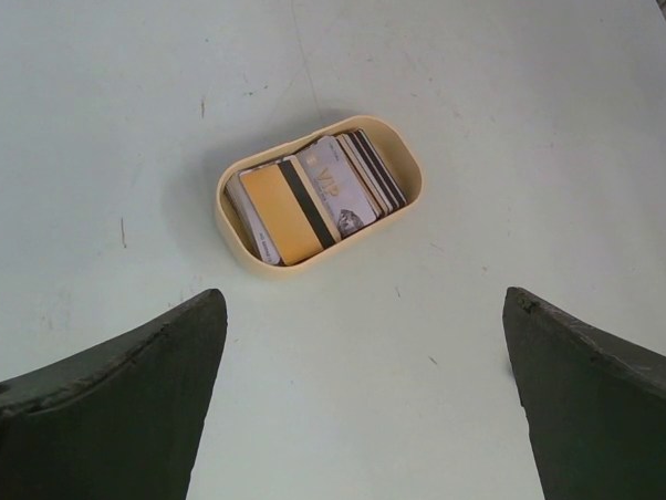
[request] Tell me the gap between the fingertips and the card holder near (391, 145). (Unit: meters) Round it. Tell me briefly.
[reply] Something like 0.33 m.
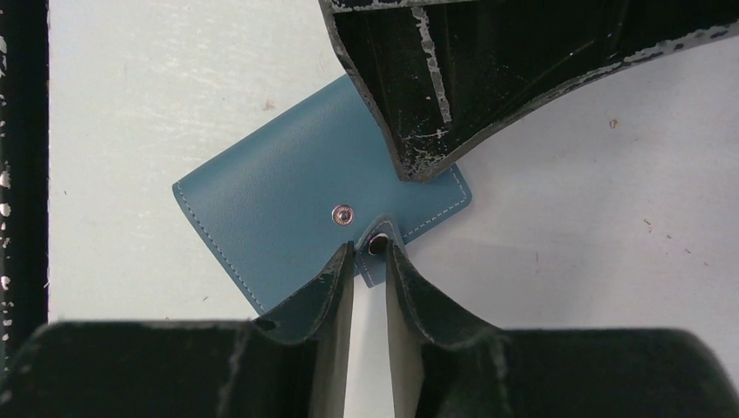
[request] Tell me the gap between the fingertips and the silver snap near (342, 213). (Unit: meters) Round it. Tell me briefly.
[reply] Something like 0.02 m.
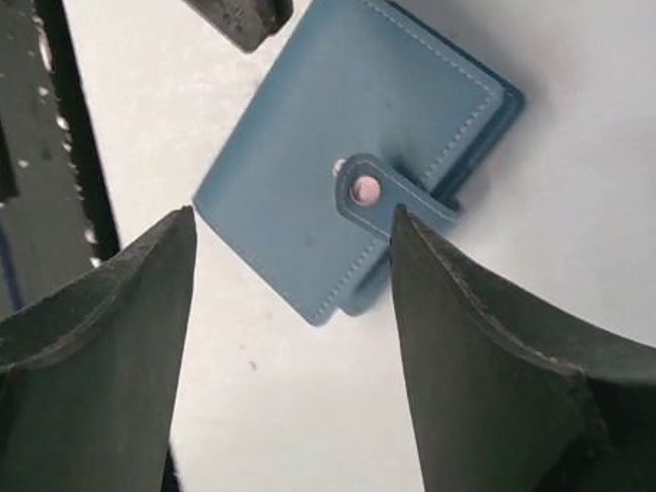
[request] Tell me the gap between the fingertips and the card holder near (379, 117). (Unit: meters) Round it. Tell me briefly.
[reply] Something like 0.07 m.
